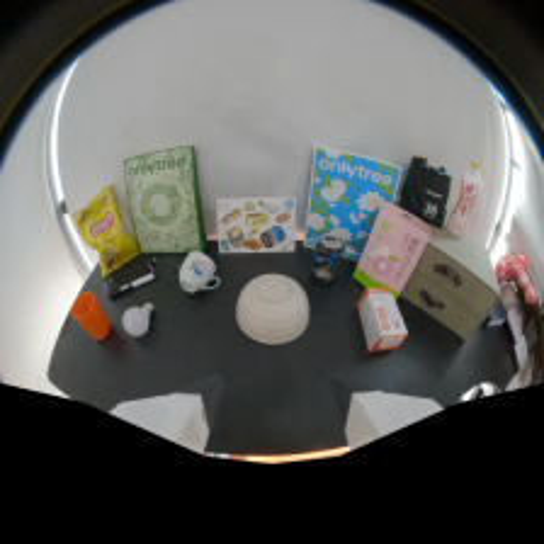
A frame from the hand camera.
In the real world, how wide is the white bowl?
5.0 inches

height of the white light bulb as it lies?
2.3 inches

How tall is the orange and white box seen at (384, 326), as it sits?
2.3 inches

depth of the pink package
16.1 inches

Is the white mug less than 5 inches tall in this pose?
yes

